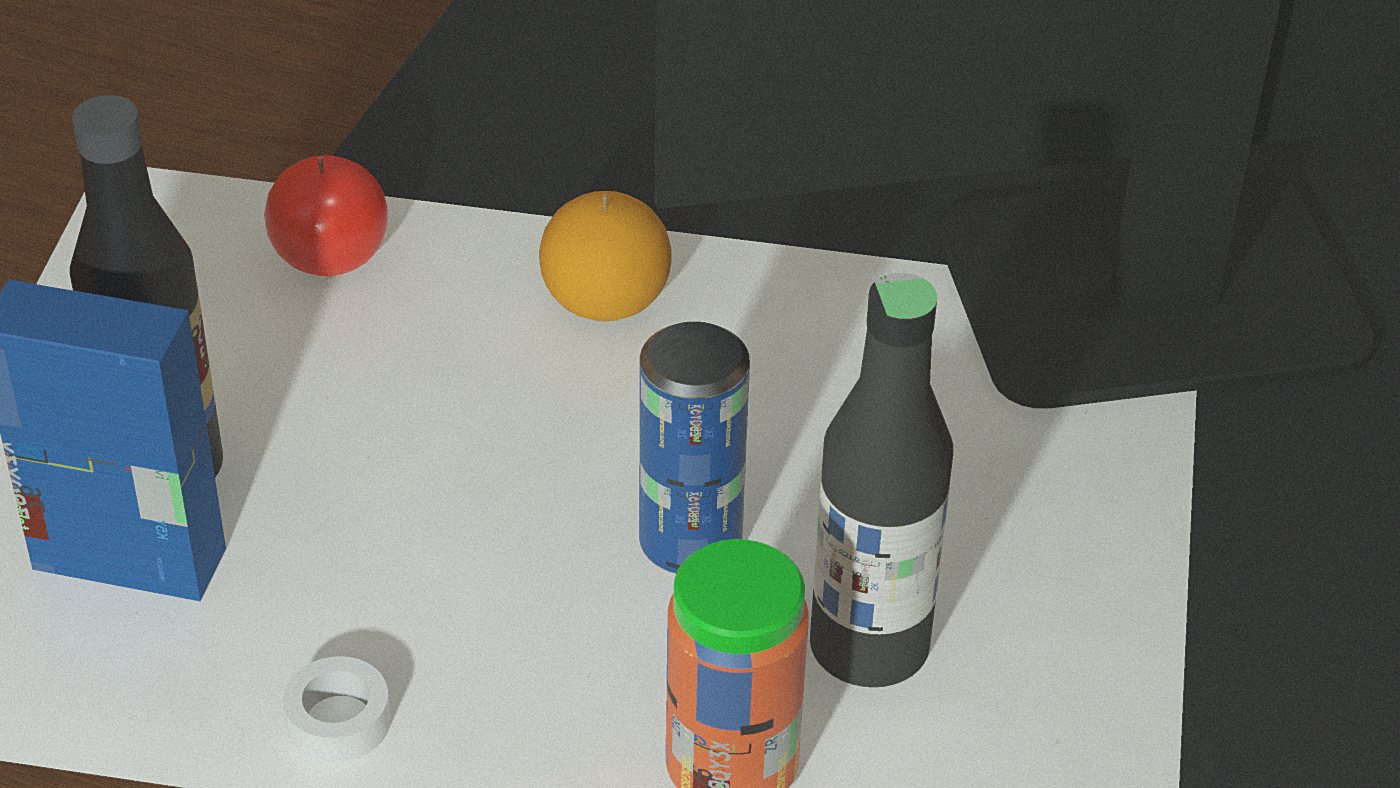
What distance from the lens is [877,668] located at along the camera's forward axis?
50.30 inches

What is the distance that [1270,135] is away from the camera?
1.430 meters

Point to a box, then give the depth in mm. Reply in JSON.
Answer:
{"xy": [108, 440], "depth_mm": 1250}

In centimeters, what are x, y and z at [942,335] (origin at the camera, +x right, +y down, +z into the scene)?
(13.6, -3.3, 147.1)

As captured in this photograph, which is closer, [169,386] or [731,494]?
[169,386]

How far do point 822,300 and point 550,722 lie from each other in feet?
1.106

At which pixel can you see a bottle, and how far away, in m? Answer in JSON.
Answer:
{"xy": [883, 499], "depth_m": 1.195}

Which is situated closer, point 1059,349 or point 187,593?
point 187,593

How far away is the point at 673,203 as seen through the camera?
1.383 m

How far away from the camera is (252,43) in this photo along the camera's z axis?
105.07 inches

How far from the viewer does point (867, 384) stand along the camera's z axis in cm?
117.4

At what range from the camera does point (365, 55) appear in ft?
8.720

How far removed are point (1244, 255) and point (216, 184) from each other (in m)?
0.601

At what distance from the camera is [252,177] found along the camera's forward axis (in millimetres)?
2517

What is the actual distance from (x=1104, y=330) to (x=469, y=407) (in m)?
0.354

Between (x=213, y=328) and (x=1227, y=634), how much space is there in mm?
576

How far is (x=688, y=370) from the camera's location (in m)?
1.253

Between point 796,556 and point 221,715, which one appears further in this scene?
point 796,556

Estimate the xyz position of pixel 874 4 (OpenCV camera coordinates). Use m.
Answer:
(0.087, -0.195, 1.317)
